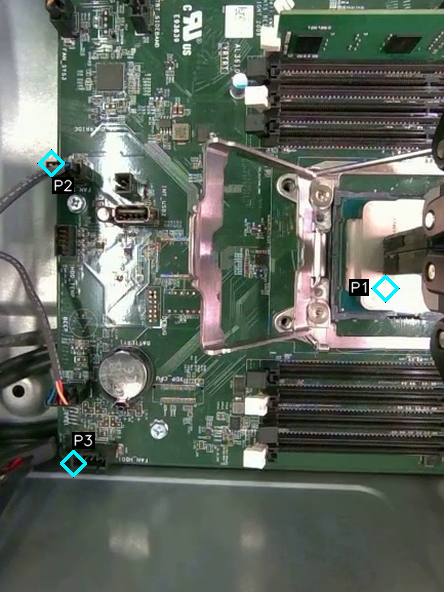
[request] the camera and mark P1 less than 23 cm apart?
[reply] Yes.
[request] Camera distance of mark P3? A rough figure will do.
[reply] 16 cm.
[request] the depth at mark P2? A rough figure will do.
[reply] 15 cm.
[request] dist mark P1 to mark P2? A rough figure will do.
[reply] 14 cm.
